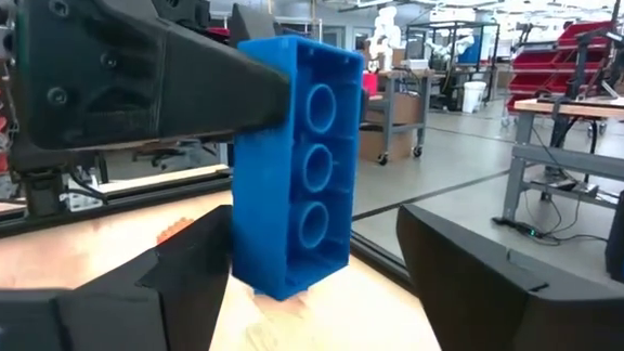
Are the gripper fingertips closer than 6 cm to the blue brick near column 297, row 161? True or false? true
